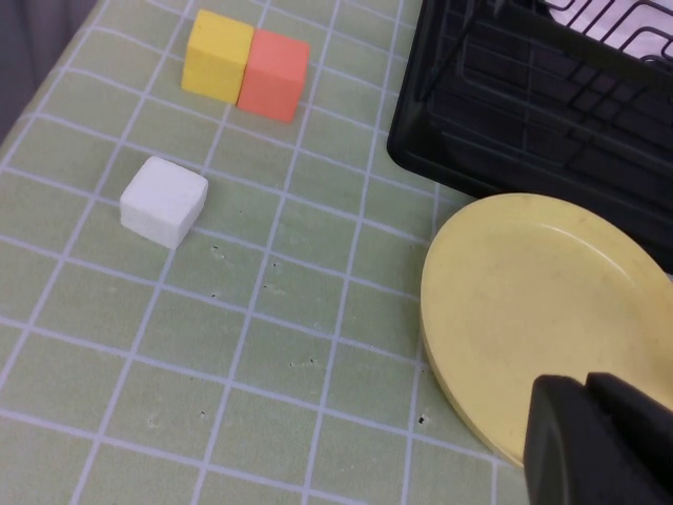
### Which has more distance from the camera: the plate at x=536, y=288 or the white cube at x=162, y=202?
the plate

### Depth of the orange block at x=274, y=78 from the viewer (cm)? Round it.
39 centimeters

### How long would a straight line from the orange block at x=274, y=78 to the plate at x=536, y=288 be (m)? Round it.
0.21 meters

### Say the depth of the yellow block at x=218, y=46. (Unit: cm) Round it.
39 centimeters

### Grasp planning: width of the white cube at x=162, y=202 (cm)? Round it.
4 centimeters

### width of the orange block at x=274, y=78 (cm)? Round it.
4 centimeters

